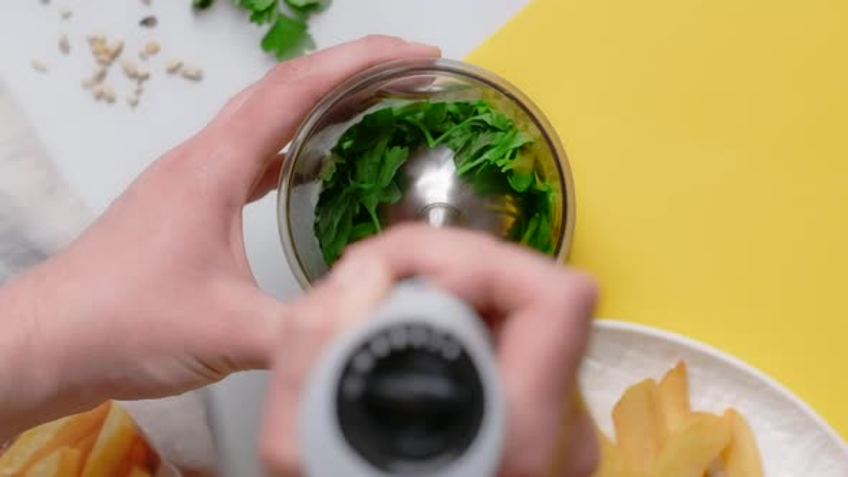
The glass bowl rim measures 4 inches across.
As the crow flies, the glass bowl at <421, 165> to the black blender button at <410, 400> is 8 inches.
